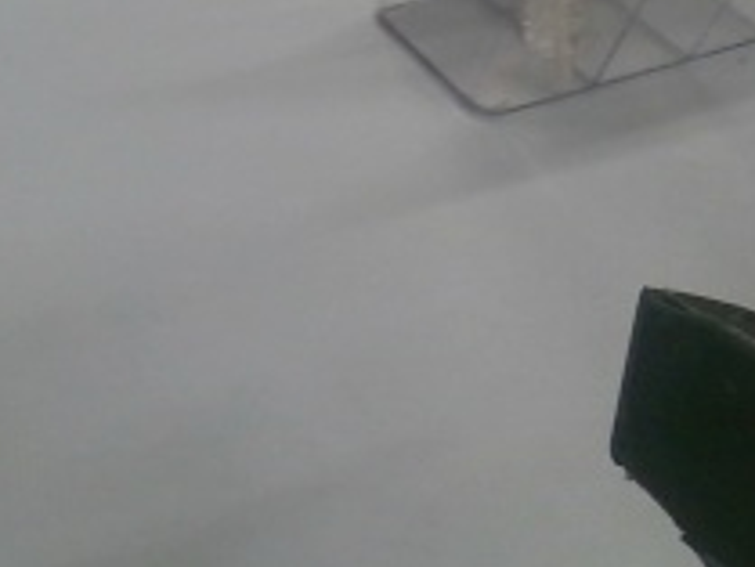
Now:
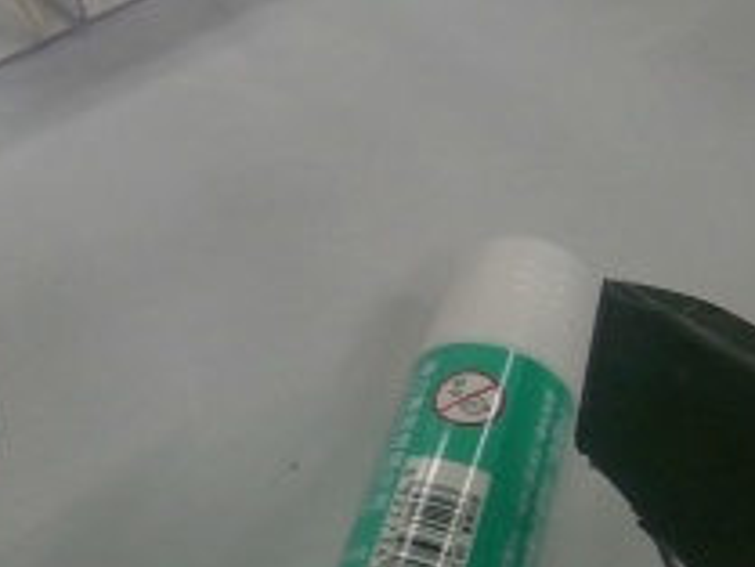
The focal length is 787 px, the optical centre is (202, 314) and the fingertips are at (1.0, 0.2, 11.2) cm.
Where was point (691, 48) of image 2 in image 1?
out of view
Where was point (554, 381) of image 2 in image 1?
out of view
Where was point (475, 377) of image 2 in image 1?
out of view
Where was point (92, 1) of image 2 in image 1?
[605, 67]
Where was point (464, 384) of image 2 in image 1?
out of view
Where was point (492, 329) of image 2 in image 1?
out of view
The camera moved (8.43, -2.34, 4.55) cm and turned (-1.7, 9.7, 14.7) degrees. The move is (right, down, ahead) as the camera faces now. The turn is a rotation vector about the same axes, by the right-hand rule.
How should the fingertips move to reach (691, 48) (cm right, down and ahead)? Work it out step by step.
Same point in image 1: out of view, so can't triangulate
Estimated depth ≈ 21.6 cm
Right of the camera ≈ 13.6 cm
Down from the camera ≈ -7.4 cm
Offset = (right, down, depth) - fingertips = (13.6, -7.4, 21.6) - (1.0, 0.2, 11.2) = (12.6, -7.6, 10.4) cm
Between the fingers? no
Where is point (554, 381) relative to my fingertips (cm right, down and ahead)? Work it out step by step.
Same point in image 1: out of view, so can't triangulate
Estimated depth ≈ 12.2 cm
Right of the camera = (x - centre x) · depth / focal length = (554 - 202) · 12.2 / 787 = 5.5 cm
Down from the camera = (y - centre y) · depth / focal length = (381 - 314) · 12.2 / 787 = 1.0 cm
Offset = (right, down, depth) - fingertips = (5.5, 1.0, 12.2) - (1.0, 0.2, 11.2) = (4.5, 0.8, 1.0) cm
Between the fingers? maybe
